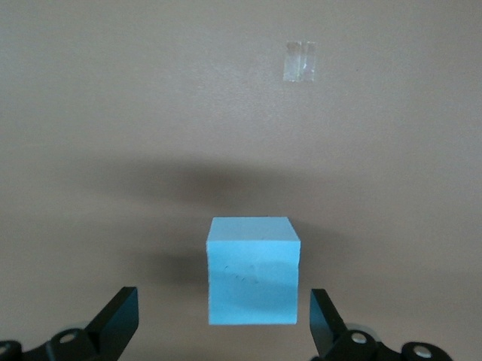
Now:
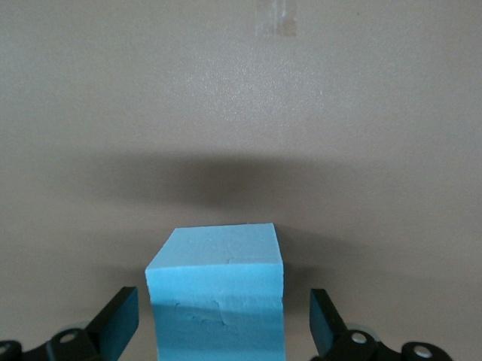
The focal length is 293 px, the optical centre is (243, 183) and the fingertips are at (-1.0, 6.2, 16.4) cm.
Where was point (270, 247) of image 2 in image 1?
[289, 232]
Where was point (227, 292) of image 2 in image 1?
[261, 259]
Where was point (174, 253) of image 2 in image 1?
[222, 232]
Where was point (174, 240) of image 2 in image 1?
[217, 224]
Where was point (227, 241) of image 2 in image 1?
[256, 227]
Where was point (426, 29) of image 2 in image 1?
[407, 82]
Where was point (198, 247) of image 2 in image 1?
[237, 230]
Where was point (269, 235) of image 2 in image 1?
[286, 224]
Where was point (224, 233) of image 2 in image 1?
[253, 222]
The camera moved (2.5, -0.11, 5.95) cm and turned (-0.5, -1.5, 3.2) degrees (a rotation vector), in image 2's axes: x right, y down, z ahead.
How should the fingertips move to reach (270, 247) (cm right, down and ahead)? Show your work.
In image 1: (289, 232)
Lens distortion: small
Corrected for the turn = (289, 232) rotated by (0.5, 1.5, -3.2) degrees = (299, 227)
Shift in x = 299 - 270 = 29 px
Pixels from centre = 299 - 243 = 56 px
Depth = (focal length × move right - pixels from centre × move ahead) / shift = (293 × 2.5 - 56 × 5.95) / 29 = (732.5 - 333.2) / 29 = 399.3 / 29 = 13.8 cm
Right of the camera = (x - centre x) × depth / focal length = (270 - 243) × 13.8 / 293 = 1.3 cm
Down from the camera = (y - centre y) × depth / focal length = (247 - 183) × 13.8 / 293 = 3.0 cm
Offset = (right, down, depth) - fingertips = (1.3, 3.0, 13.8) - (-1.0, 6.2, 16.4) = (2.3, -3.2, -2.6) cm
Would closing now pinch that exact spot? no
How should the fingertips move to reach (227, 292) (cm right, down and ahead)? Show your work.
In image 1: (261, 259)
Lens distortion: small
Corrected for the turn = (261, 259) rotated by (0.5, 1.5, -3.2) degrees = (273, 255)
Shift in x = 273 - 227 = 46 px
Pixels from centre = 273 - 243 = 30 px
Depth = (focal length × move right - pixels from centre × move ahead) / shift = (293 × 2.5 - 30 × 5.95) / 46 = (732.5 - 178.5) / 46 = 554 / 46 = 12.0 cm
Right of the camera = (x - centre x) × depth / focal length = (227 - 243) × 12.0 / 293 = -0.7 cm
Down from the camera = (y - centre y) × depth / focal length = (292 - 183) × 12.0 / 293 = 4.5 cm
Offset = (right, down, depth) - fingertips = (-0.7, 4.5, 12.0) - (-1.0, 6.2, 16.4) = (0.3, -1.7, -4.4) cm
Would closing now pinch that exact spot? no
